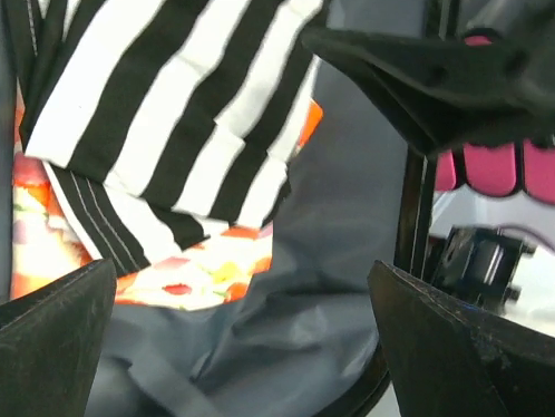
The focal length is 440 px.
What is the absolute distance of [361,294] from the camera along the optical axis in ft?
1.179

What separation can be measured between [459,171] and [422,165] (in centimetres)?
21.5

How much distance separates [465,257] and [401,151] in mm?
183

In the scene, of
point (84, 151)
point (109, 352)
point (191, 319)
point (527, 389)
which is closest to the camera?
point (527, 389)

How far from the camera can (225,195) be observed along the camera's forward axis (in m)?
0.251

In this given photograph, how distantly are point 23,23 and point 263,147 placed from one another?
136 millimetres

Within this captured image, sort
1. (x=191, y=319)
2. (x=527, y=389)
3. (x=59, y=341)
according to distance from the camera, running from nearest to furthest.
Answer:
(x=527, y=389)
(x=59, y=341)
(x=191, y=319)

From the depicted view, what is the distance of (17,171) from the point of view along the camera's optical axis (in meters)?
0.207

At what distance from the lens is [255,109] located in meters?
0.252

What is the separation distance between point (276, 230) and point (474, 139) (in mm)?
221

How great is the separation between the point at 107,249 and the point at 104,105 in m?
0.072

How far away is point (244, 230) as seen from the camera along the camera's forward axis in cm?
29.9

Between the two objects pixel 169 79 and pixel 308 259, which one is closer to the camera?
pixel 169 79

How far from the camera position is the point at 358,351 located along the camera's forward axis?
346 millimetres

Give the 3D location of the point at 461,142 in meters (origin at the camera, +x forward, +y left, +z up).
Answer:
(0.177, -0.072, 0.026)

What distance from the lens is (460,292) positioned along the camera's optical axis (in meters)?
0.442

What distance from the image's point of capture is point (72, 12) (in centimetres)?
18.9

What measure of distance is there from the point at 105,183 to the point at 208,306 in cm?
12.9

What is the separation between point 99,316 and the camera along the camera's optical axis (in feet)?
0.424

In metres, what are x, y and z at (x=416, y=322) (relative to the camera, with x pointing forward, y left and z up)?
(0.111, -0.035, -0.029)

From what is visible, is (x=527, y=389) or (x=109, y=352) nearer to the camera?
(x=527, y=389)

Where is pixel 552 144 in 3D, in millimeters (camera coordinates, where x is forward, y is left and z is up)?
(419, -253, 59)

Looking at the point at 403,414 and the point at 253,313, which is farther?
the point at 253,313
